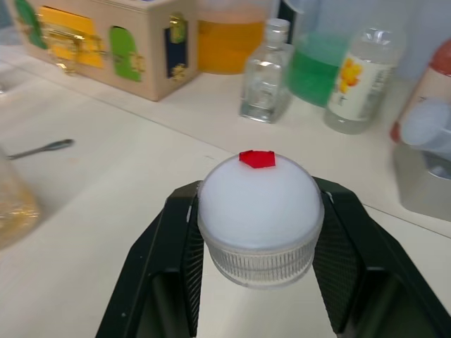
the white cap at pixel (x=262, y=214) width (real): 32 mm.
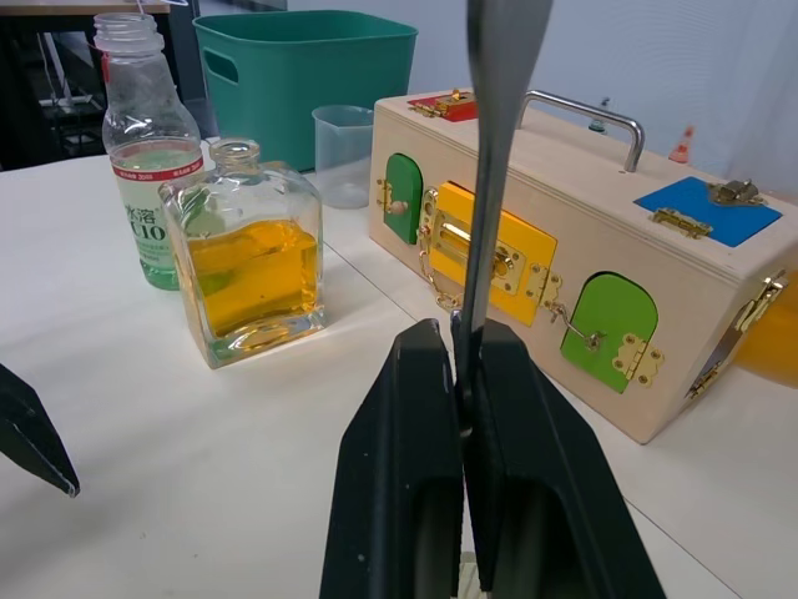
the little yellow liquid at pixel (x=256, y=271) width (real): 74 mm.
